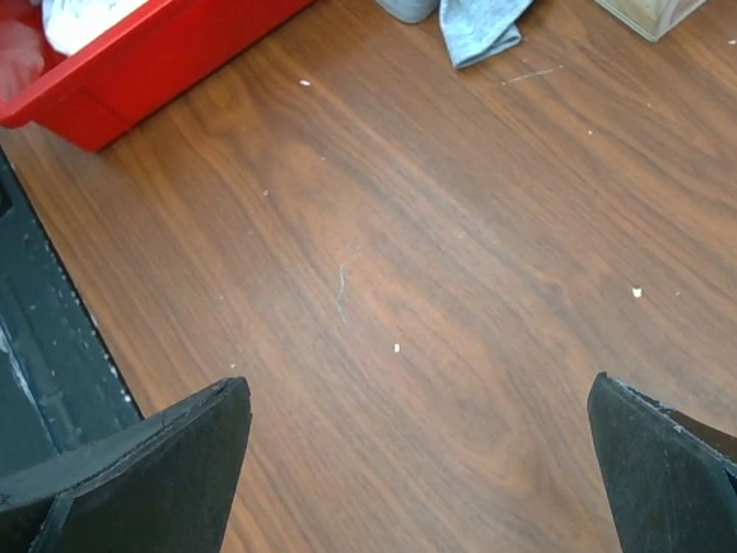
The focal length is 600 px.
### Give me the direct distance from the spot at pixel (x=123, y=528) to the spot at pixel (x=212, y=109).
a: 68.7 centimetres b: 42.2 centimetres
b

### Guess how far the spot at pixel (x=235, y=221) is from the lens.
a: 90.7 centimetres b: 42.8 centimetres
b

### Need to know the nearer one: the spot at pixel (x=123, y=528) or the spot at pixel (x=109, y=124).
a: the spot at pixel (x=109, y=124) b: the spot at pixel (x=123, y=528)
b

### Looking at this photo, what's the depth of the spot at pixel (x=212, y=109)?
a: 86.5 centimetres b: 47.0 centimetres c: 159.2 centimetres
b

